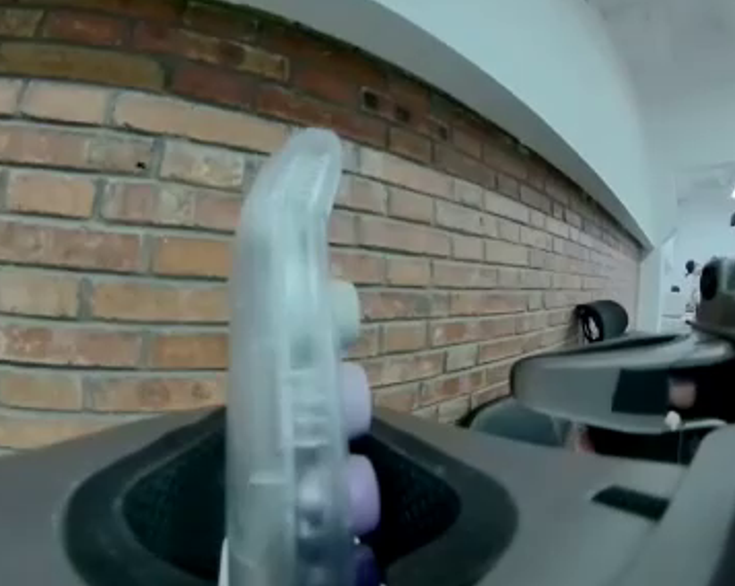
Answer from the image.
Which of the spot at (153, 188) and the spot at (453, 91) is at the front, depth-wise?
the spot at (153, 188)

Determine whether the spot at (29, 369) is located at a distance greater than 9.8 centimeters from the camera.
yes

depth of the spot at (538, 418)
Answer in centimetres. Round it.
79 centimeters

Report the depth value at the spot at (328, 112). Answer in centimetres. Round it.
42 centimeters

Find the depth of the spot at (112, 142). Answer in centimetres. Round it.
25 centimeters

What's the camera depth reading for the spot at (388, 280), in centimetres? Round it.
52 centimeters

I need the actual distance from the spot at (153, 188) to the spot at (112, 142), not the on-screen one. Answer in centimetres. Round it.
8 centimeters

